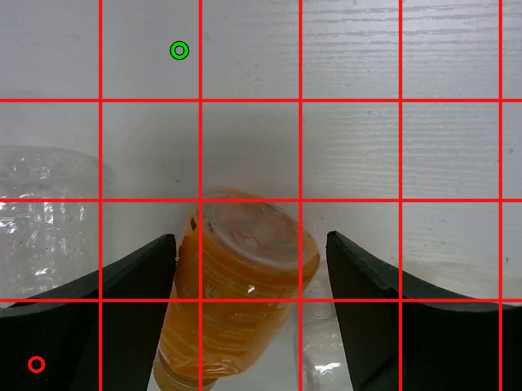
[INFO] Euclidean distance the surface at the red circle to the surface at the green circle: 140 mm
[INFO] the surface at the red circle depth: 60 mm
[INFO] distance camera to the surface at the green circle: 155 mm
